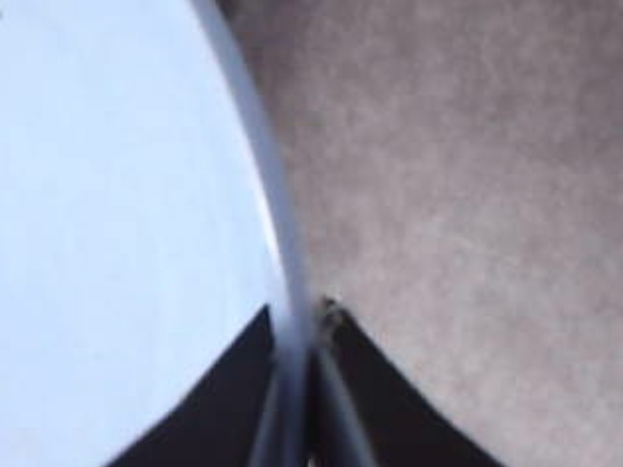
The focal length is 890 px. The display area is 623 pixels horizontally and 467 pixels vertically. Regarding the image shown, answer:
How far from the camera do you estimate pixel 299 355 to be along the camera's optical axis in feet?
0.380

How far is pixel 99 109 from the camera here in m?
0.161

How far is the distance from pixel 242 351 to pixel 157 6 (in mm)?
62

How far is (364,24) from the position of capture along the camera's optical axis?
1.057 ft

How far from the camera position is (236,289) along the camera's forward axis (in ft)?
0.497

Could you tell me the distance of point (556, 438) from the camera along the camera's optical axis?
299 mm

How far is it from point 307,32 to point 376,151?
5.4cm

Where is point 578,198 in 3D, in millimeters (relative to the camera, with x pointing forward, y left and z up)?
(288, -86, 11)

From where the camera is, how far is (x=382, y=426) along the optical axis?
9.6 centimetres

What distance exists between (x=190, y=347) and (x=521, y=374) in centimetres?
17.0

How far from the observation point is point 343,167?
332 millimetres

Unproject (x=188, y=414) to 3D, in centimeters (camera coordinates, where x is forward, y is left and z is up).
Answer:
(9.7, 1.3, -1.9)

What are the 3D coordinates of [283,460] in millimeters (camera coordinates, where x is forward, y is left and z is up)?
(116, 3, -28)

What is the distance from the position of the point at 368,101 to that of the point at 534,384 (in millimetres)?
114

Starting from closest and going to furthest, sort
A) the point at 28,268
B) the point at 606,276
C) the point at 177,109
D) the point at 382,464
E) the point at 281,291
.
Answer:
the point at 382,464
the point at 281,291
the point at 177,109
the point at 28,268
the point at 606,276

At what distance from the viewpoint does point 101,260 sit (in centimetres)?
17.1

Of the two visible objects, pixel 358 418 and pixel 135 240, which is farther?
pixel 135 240

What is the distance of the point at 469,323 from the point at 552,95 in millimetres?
83

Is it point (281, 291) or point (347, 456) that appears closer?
point (347, 456)

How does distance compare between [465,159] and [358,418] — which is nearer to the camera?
[358,418]

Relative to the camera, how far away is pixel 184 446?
0.090 metres

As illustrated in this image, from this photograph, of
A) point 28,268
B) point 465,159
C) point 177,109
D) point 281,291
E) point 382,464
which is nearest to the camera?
point 382,464
